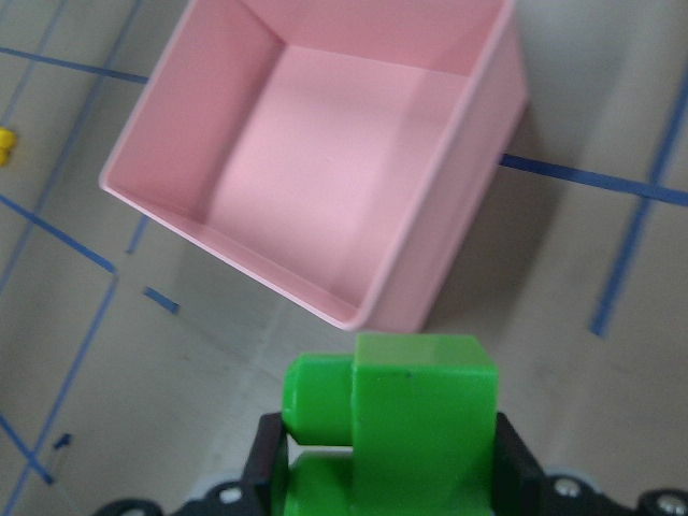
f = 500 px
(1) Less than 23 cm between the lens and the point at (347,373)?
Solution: Yes.
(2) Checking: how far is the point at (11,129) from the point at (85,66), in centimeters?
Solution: Approximately 19.5 cm.
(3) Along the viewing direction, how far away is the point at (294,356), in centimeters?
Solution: Approximately 44.1 cm.
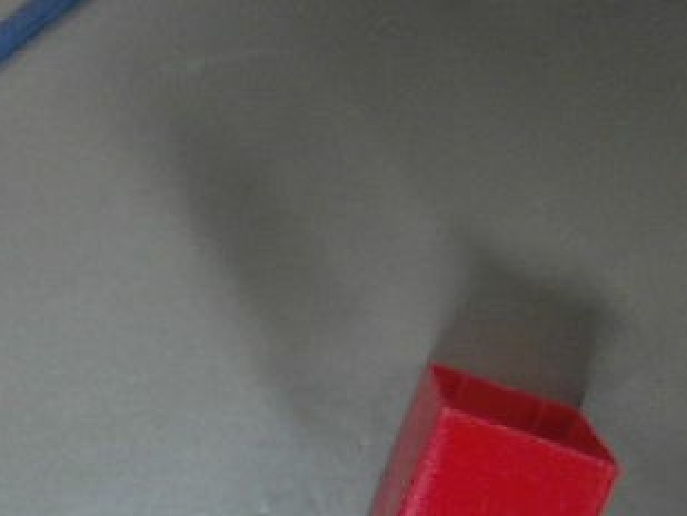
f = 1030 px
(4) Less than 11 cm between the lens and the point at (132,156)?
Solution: No.
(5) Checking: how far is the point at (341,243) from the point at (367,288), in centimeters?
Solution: Approximately 1.0 cm.
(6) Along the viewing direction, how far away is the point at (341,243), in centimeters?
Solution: Approximately 18.9 cm.
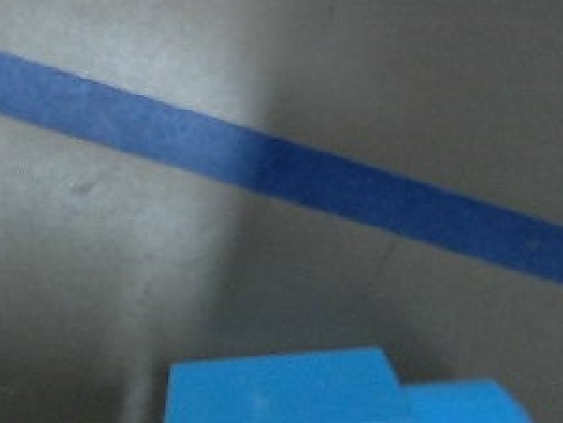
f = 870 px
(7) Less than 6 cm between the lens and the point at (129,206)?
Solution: No.
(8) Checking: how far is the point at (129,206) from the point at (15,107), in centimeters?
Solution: Approximately 2.5 cm.
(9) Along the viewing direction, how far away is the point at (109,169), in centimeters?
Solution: Approximately 14.5 cm.
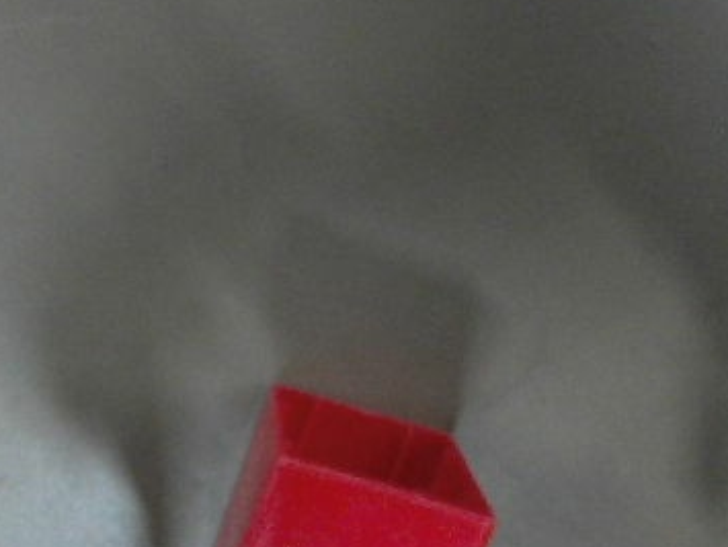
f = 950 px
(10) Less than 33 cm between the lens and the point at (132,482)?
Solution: Yes.
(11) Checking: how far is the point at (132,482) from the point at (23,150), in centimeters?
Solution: Approximately 5.5 cm.
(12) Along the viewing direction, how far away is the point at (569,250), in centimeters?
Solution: Approximately 15.3 cm.
